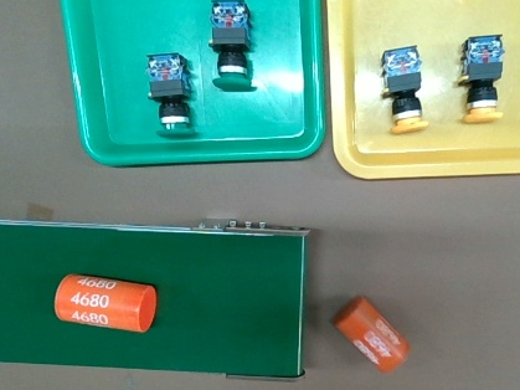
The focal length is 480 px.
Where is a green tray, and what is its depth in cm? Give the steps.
Position in the image: (127, 13)
Opposite edges: (71, 65), (321, 56)
Size in the image = sqrt((321 - 71)^2 + (65 - 56)^2) = 250 px
Physical size: about 25.1 cm
Depth = focal length * physical size / size in the image = 480 * 25.1 / 250 = 48.2 cm
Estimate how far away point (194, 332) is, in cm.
49.0
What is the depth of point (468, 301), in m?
0.548
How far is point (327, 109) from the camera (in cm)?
50.2
